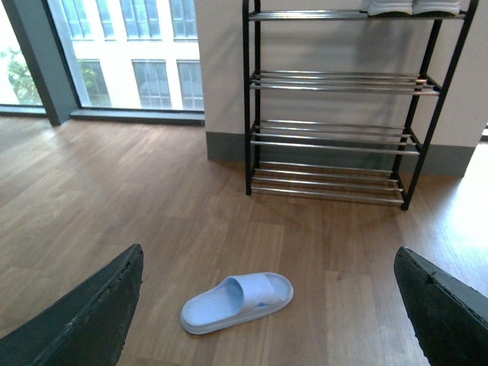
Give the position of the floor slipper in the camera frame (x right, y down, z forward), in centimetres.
(0.5, 23.3, 63.5)
